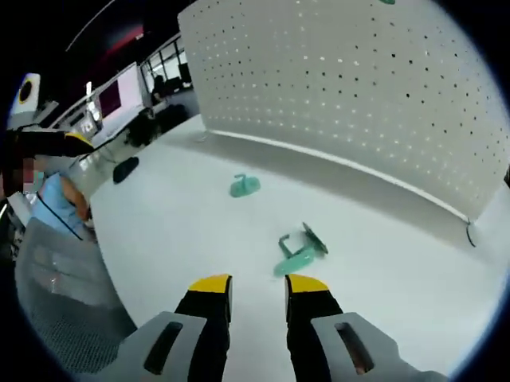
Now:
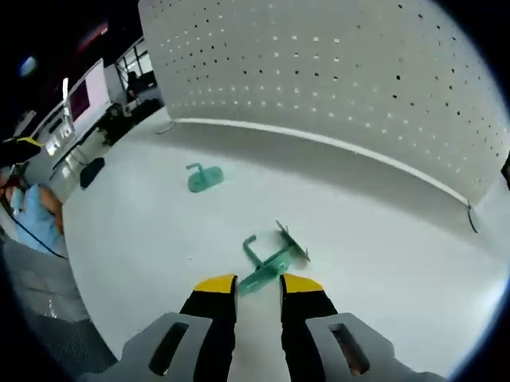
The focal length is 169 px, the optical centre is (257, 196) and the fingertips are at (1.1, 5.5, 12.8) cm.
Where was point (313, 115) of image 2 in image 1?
[335, 141]
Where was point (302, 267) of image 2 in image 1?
[322, 259]
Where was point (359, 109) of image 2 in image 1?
[372, 136]
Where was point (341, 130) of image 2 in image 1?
[357, 154]
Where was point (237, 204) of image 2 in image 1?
[273, 209]
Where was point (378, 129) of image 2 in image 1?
[386, 153]
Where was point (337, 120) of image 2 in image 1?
[354, 145]
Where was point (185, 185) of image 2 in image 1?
[226, 190]
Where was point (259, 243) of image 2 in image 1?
[291, 240]
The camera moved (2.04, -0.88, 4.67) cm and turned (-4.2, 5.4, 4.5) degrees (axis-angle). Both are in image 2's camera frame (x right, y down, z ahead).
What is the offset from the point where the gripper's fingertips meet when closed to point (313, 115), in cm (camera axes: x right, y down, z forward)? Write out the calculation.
Match in image 1: (335, 141)
Lens distortion: too large to triangulate
Depth ≈ 20.8 cm
Right of the camera ≈ 7.8 cm
Down from the camera ≈ -11.4 cm
Offset = (right, down, depth) - fingertips = (7.8, -11.4, 20.8) - (1.1, 5.5, 12.8) = (6.7, -16.9, 8.0) cm
Between the fingers? no
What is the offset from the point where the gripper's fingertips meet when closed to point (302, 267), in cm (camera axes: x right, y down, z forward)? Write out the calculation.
Match in image 1: (322, 259)
Lens distortion: small
With the camera's turn undone = (322, 259) rotated by (4.2, -5.4, -4.5) degrees = (307, 239)
Parallax in y = 239 - 267 = -28 px
Pixels from centre = 239 - 196 = 43 px
Depth = (focal length × move down - pixels from centre × move ahead) / parallax = (169 × (-0.88) - 43 × 4.67) / (-28) = (-148.72 - 200.81) / (-28) = -349.53 / (-28) = 12.5 cm
Right of the camera ≈ 3.6 cm
Down from the camera ≈ 5.7 cm
Offset = (right, down, depth) - fingertips = (3.6, 5.7, 12.5) - (1.1, 5.5, 12.8) = (2.5, 0.2, -0.3) cm
Between the fingers? maybe
